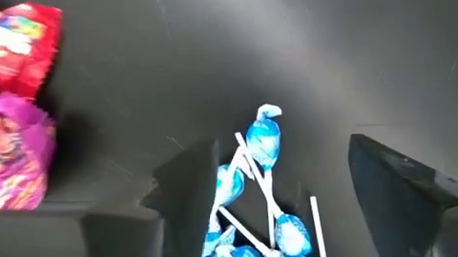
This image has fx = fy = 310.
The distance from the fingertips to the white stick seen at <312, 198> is 83 millimeters.
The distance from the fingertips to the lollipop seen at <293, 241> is 89 millimeters.
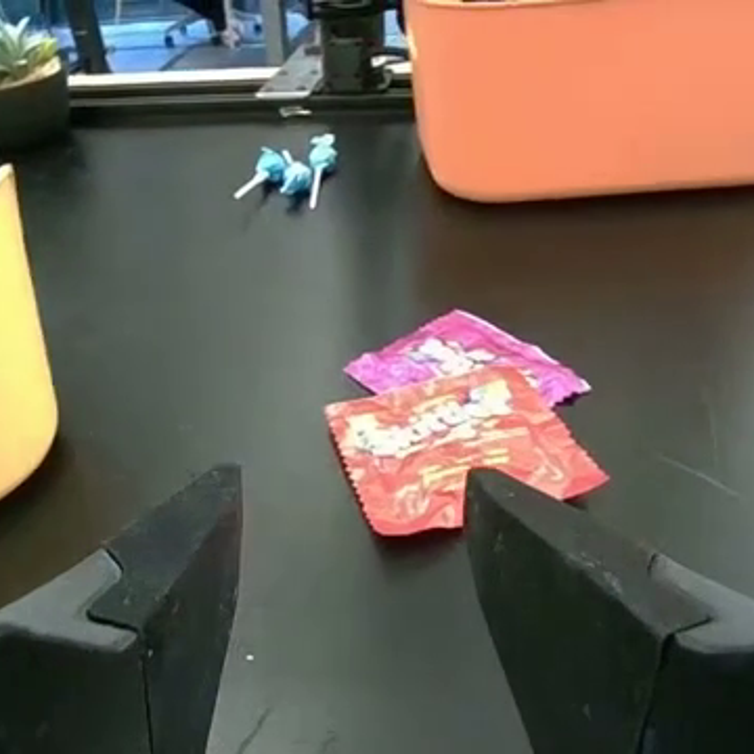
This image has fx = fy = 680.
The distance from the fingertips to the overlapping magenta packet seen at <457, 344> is 221 millimeters.
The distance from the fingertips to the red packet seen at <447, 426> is 162 millimeters.
